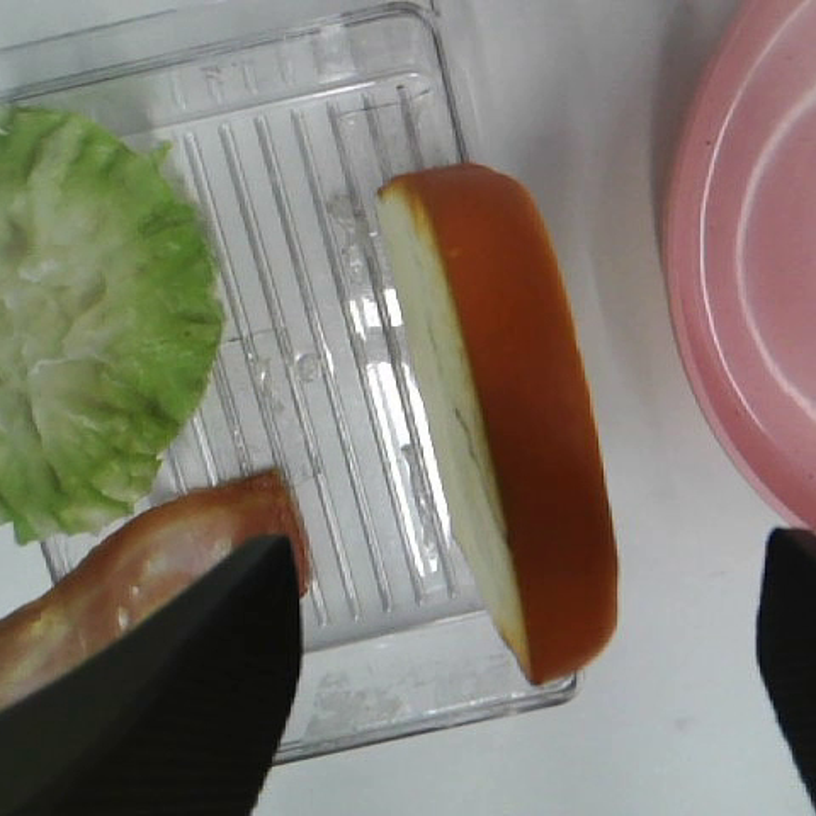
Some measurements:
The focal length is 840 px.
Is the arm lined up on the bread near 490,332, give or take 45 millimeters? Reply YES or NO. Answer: YES
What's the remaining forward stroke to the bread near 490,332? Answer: Roughly 2.2 centimeters ahead of the tips.
